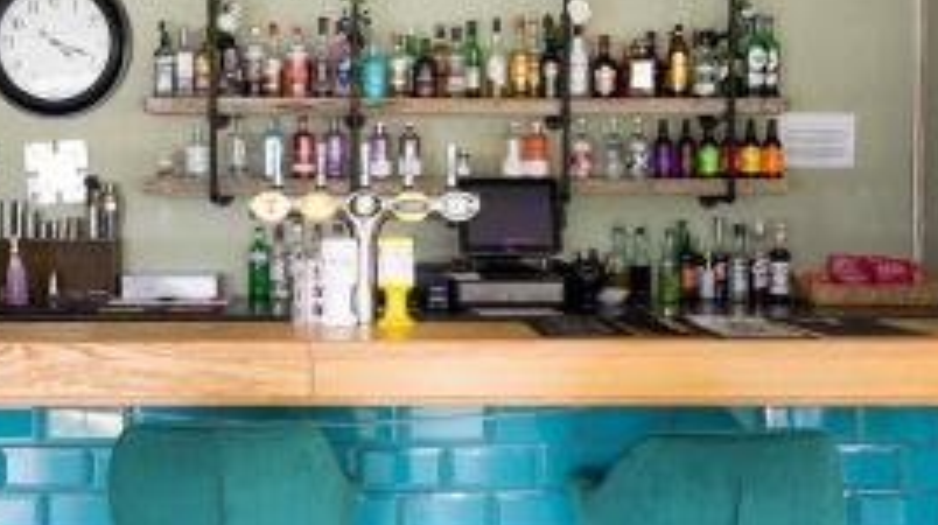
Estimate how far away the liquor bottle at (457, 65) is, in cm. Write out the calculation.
Endpoints: (458, 25), (457, 96)
Real size ≈ 28.2 cm
Size in the image = √((458 - 457)² + (96 - 25)²) = 71 px
Focal length ≈ 1330 px
Distance from the camera = focal length · real size / size in the image = 1330 · 28.2 / 71 = 528.3 cm
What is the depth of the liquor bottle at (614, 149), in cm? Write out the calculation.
Endpoints: (616, 120), (616, 179)
Real size ≈ 24.2 cm
Size in the image = 179 - 120 = 59 px
Distance from the camera = focal length · real size / size in the image = 1330 · 24.2 / 59 = 545.5 cm
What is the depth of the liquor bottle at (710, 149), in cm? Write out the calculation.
Endpoints: (709, 120), (710, 178)
Real size ≈ 22.8 cm
Size in the image = √((710 - 709)² + (178 - 120)²) = 58 px
Distance from the camera = focal length · real size / size in the image = 1330 · 22.8 / 58 = 522.8 cm
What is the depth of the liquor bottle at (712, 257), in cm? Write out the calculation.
Endpoints: (716, 215), (712, 309)
Real size ≈ 37.9 cm
Size in the image = √((716 - 712)² + (309 - 215)²) = 94 px
Distance from the camera = focal length · real size / size in the image = 1330 · 37.9 / 94 = 536.2 cm
